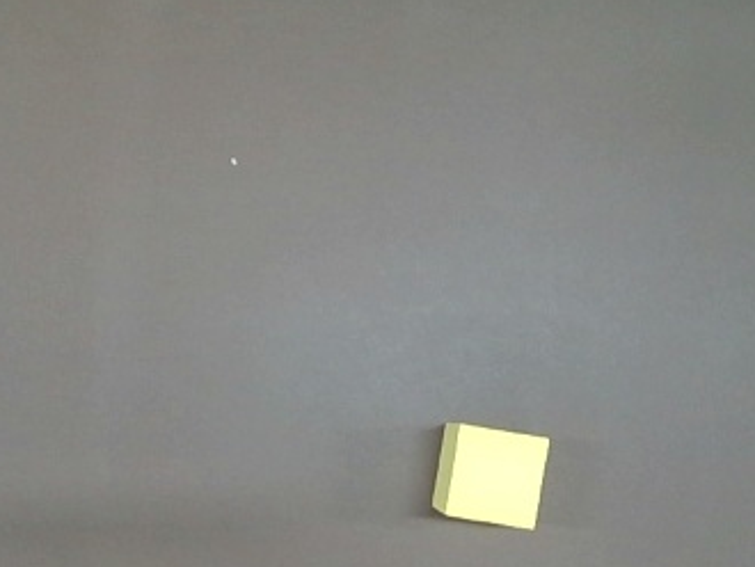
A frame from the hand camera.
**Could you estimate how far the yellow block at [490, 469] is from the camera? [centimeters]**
58.7cm

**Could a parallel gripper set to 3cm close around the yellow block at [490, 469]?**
No

